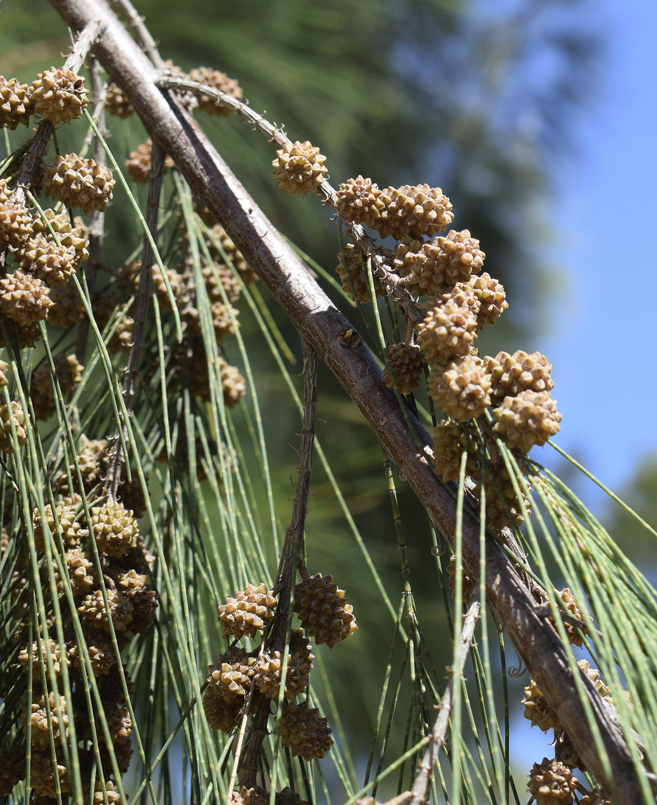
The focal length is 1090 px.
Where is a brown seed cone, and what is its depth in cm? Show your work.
Position in the image: (439, 261)
Endpoints: (399, 271), (483, 253)
Size in pixels = √((483 − 399)² + (271 − 253)²) = 86 px
Actual size ≈ 1.8 cm
Distance = focal length × actual size / size in pixels = 1090 × 1.8 / 86 = 22.8 cm
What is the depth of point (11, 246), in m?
0.231
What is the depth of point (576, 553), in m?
0.208
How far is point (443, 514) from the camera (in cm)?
22.4
